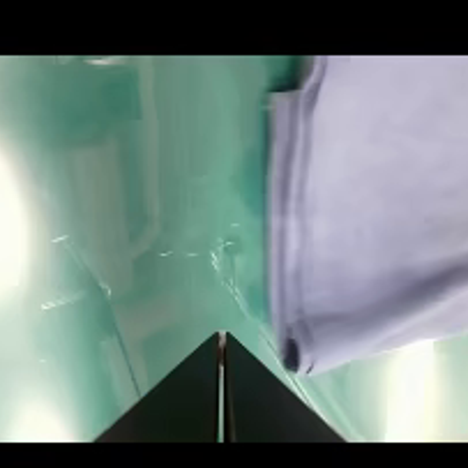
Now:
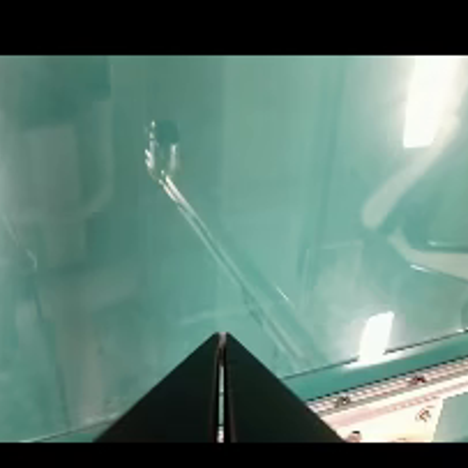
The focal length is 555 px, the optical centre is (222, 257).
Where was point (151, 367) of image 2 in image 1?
out of view
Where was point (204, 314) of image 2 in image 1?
out of view
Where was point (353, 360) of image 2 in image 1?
out of view
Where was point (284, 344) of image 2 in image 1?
out of view
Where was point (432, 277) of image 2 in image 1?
out of view
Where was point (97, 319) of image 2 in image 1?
out of view
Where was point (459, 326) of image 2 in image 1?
out of view
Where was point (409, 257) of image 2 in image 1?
out of view
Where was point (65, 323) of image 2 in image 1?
out of view
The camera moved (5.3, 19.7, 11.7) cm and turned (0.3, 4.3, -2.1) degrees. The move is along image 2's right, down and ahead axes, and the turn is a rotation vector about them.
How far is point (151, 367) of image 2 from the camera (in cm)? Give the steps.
Same point in image 1: out of view, so can't triangulate
Depth by eye ≈ 35.1 cm
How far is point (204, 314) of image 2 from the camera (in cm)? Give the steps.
Same point in image 1: out of view, so can't triangulate
Depth by eye ≈ 34.6 cm
